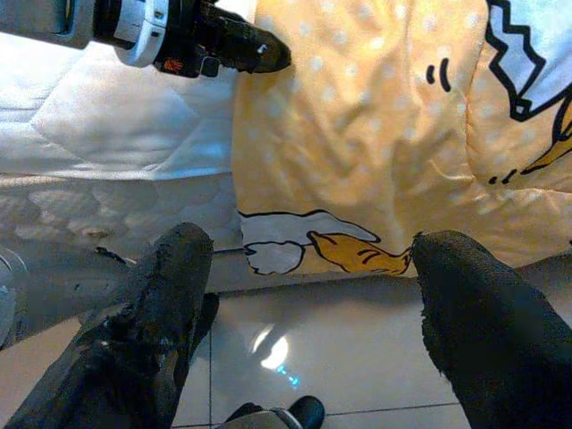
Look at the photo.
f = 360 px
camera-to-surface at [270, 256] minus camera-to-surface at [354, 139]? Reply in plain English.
It's 179 mm farther away.
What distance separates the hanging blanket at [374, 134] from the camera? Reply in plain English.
Approximately 312 mm.
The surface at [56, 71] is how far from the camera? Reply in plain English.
The camera is 310 mm from the surface at [56, 71].
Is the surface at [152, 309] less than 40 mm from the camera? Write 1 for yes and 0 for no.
0
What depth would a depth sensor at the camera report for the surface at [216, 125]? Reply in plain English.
The depth is 322 mm.
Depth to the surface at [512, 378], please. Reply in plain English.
Roughly 62 mm.
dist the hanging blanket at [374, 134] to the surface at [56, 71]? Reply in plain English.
The distance is about 283 mm.
